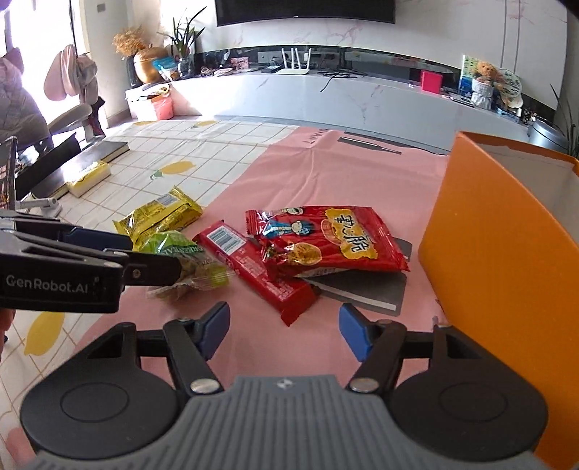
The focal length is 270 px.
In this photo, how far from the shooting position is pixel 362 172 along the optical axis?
1.054 feet

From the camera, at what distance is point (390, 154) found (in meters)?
0.361

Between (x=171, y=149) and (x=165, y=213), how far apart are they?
0.212 meters

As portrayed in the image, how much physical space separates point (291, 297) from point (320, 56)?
1833mm

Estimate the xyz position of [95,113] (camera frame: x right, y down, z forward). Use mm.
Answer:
(-1310, -896, 1361)

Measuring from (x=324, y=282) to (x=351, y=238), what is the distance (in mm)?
40

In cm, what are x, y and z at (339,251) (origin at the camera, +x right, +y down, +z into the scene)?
(3.9, 0.6, 19.5)

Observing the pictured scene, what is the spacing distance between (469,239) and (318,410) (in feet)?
0.499

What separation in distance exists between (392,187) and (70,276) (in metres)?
0.310

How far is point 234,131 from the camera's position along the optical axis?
17.68 inches

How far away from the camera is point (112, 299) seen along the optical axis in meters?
0.093

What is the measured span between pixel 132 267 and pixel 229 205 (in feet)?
0.558

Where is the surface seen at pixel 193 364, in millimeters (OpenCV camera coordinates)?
(-25, 33, 65)

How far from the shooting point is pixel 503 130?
3.482ft

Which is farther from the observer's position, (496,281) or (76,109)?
(76,109)

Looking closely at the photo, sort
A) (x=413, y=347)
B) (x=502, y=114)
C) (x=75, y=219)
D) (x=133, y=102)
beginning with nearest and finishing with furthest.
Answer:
1. (x=413, y=347)
2. (x=75, y=219)
3. (x=502, y=114)
4. (x=133, y=102)

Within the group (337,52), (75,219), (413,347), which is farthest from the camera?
(337,52)

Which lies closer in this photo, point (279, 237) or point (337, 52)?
point (279, 237)

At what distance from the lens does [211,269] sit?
189 mm

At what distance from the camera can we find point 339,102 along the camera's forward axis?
1.429 metres

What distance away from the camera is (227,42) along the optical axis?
162.6 cm

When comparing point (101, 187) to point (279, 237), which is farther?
point (101, 187)

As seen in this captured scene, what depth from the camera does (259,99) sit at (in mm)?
1615
